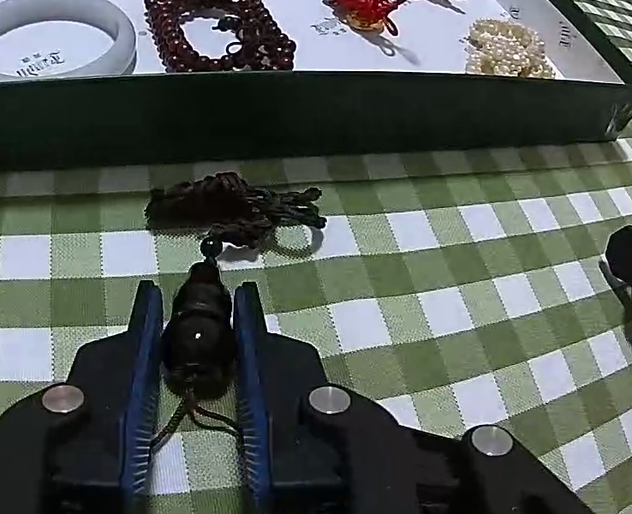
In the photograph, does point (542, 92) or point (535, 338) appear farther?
point (542, 92)

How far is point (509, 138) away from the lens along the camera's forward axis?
0.196m

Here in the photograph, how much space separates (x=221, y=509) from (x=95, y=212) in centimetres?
8.7

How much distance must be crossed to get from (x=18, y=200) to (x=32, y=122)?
0.96 inches

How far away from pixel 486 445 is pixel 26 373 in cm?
9.9

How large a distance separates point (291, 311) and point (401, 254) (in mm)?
40

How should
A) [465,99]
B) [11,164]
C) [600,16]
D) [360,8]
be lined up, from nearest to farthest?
1. [11,164]
2. [465,99]
3. [360,8]
4. [600,16]

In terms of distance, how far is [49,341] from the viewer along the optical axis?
11.5cm

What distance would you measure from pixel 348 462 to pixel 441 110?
0.128 meters

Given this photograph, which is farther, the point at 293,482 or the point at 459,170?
the point at 459,170

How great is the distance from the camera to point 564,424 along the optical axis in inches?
5.44

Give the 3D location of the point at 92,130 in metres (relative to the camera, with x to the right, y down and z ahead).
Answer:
(-0.061, -0.034, 0.132)

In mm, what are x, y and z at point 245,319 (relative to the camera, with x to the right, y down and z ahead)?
(-14, 13, 105)

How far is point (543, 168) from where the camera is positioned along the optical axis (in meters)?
0.200

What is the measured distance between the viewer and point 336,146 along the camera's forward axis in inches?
6.67

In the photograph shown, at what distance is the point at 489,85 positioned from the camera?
0.162 meters

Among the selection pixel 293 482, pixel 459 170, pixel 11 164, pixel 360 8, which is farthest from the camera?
pixel 360 8

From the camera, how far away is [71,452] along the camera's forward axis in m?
0.068

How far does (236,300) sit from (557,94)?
0.143 meters

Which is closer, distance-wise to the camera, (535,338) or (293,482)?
(293,482)

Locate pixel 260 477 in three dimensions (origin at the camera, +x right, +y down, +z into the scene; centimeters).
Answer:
(-0.6, 3.2, 7.1)

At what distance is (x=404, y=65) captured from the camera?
0.214 metres

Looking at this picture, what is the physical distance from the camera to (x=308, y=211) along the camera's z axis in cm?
15.3
